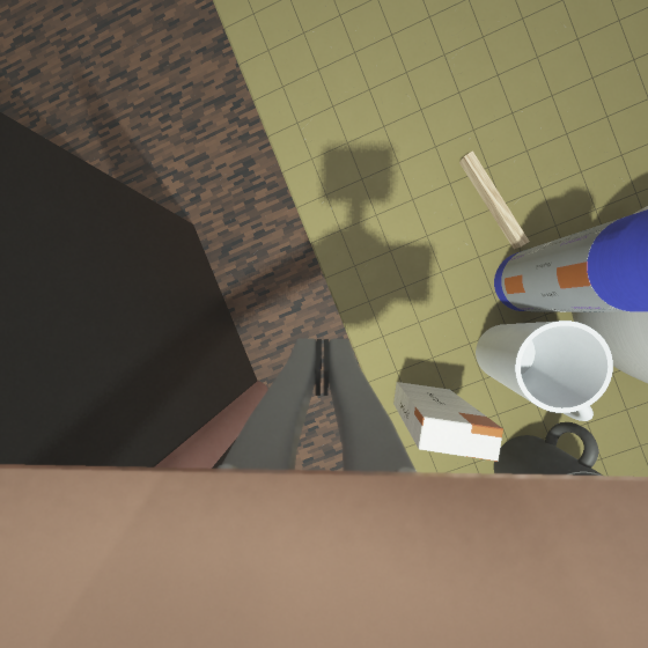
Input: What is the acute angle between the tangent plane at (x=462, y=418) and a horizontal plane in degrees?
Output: 89°
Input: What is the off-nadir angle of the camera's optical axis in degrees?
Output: 4°
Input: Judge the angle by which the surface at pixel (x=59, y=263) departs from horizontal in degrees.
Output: 90°
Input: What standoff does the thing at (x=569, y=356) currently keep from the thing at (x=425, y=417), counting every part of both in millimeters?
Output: 35 millimetres
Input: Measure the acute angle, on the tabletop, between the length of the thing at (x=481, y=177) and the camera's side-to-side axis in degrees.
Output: 58°
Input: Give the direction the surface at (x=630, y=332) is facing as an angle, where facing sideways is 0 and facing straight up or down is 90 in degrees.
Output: 2°
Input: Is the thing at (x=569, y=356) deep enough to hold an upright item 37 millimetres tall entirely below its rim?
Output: Yep
